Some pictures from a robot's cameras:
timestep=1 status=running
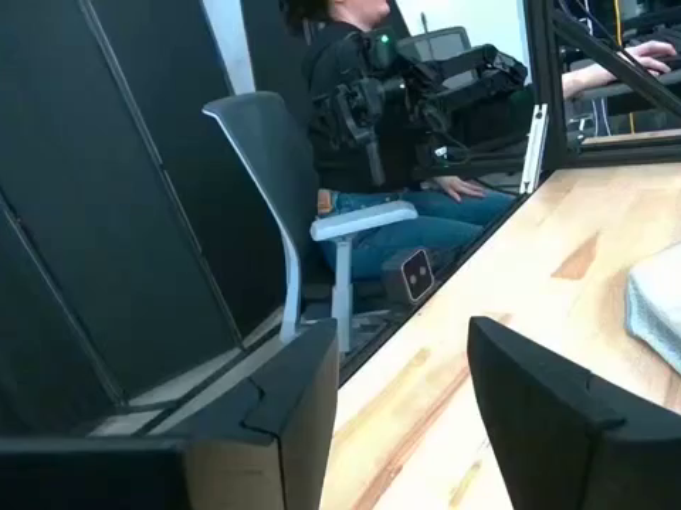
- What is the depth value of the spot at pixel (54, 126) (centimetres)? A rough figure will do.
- ~125 cm
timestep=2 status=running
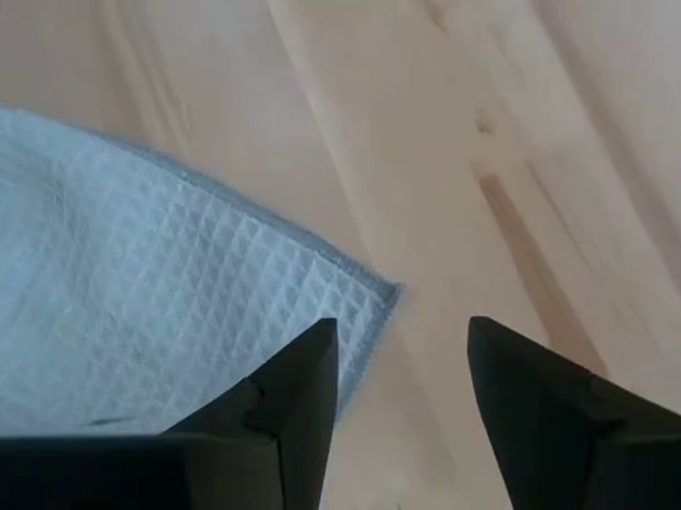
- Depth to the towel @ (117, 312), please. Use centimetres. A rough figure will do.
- ~17 cm
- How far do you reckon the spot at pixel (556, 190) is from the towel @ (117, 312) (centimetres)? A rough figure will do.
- ~16 cm
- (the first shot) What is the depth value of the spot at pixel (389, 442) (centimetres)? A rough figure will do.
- ~31 cm
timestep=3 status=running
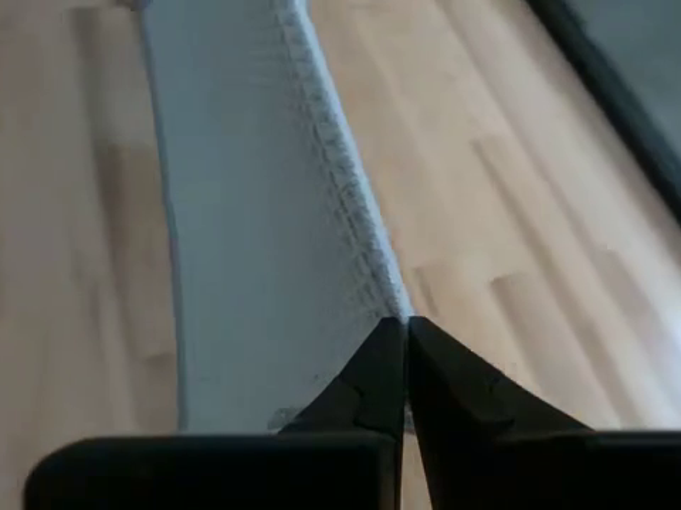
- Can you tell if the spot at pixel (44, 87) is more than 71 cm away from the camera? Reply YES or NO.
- NO
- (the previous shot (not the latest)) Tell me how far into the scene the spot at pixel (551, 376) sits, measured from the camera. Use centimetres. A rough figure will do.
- ~7 cm
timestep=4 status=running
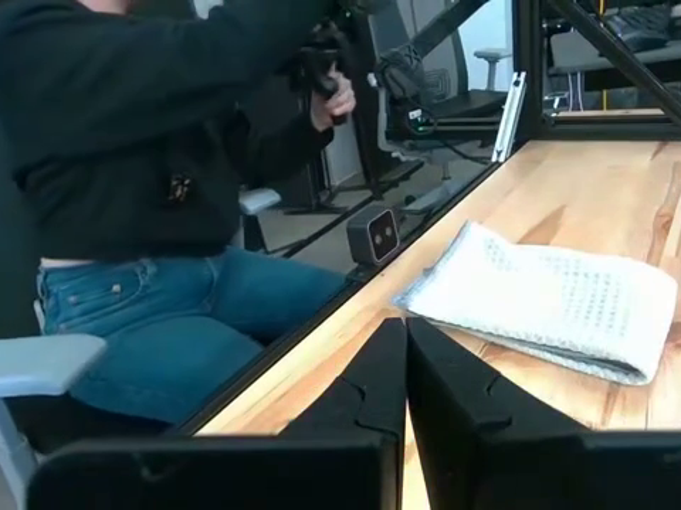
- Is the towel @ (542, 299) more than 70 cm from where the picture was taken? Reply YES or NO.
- NO
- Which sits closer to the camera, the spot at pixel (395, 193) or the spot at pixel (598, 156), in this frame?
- the spot at pixel (598, 156)
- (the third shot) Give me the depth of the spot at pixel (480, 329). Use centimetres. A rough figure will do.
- ~29 cm
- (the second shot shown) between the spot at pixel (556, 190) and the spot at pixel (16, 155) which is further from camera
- the spot at pixel (16, 155)
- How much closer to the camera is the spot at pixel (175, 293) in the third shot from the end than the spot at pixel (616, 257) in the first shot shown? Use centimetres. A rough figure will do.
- 28 cm
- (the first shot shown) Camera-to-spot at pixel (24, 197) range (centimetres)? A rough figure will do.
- ~122 cm
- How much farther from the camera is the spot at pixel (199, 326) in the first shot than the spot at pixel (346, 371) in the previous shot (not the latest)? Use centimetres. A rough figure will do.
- 144 cm
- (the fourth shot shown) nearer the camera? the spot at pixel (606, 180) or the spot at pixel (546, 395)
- the spot at pixel (546, 395)
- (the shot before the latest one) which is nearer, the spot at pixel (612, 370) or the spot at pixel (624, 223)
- the spot at pixel (612, 370)
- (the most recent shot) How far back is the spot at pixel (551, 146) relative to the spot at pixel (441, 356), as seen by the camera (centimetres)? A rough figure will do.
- ~63 cm
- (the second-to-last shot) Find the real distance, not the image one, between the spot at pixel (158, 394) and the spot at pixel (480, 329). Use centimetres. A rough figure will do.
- ~19 cm
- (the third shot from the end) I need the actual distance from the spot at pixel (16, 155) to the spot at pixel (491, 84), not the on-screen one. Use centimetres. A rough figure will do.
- ~18 cm
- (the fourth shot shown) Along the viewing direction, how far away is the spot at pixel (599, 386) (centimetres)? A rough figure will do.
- ~27 cm
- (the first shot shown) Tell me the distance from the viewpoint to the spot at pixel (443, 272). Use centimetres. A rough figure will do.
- ~51 cm
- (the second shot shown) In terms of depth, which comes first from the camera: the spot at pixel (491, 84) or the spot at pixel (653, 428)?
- the spot at pixel (653, 428)
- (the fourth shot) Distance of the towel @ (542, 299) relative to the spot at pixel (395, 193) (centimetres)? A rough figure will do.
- ~221 cm
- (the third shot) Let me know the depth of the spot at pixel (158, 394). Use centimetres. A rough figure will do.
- ~24 cm
